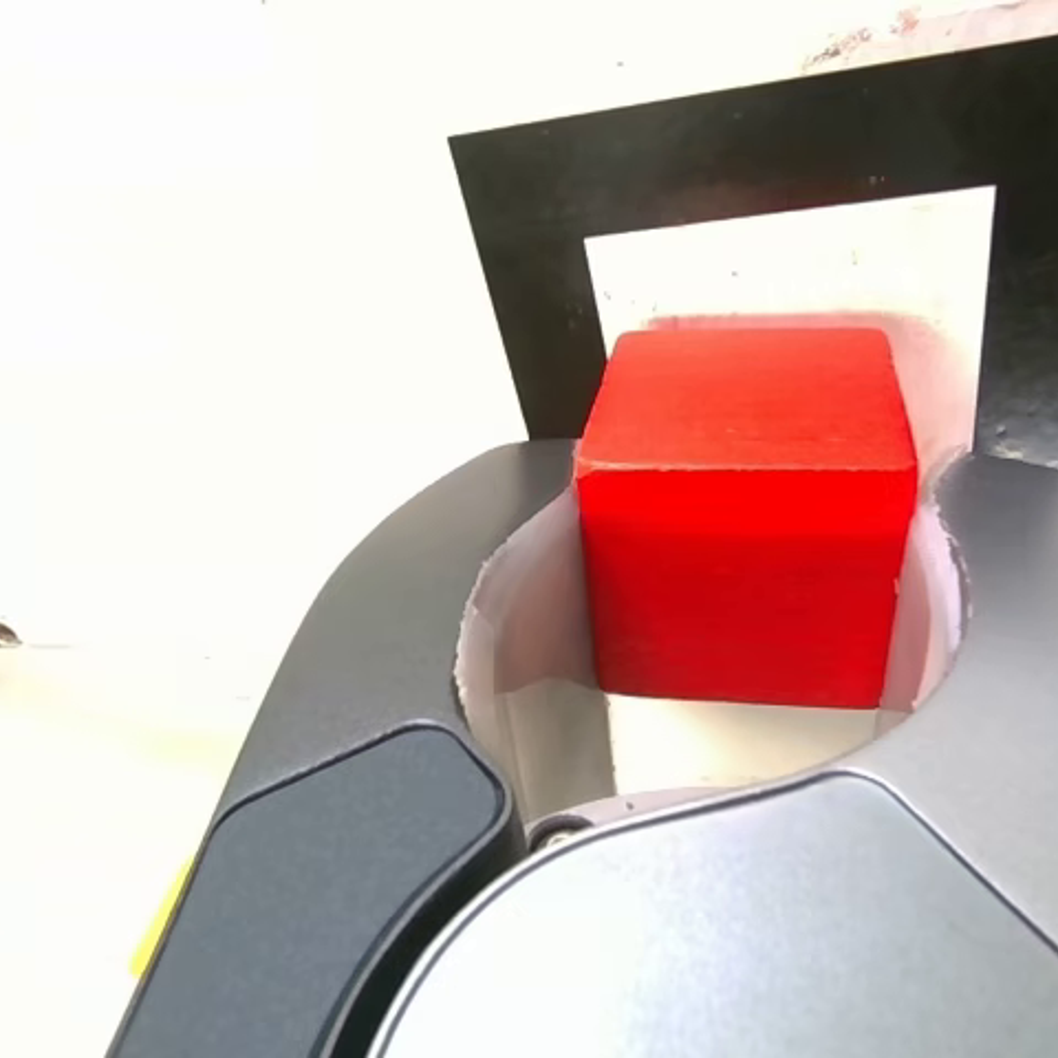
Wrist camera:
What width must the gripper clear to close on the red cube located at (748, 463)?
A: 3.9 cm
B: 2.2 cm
A: 3.9 cm
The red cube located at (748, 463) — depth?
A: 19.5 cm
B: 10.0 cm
B: 10.0 cm
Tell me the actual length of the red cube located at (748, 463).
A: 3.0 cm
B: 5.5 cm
B: 5.5 cm
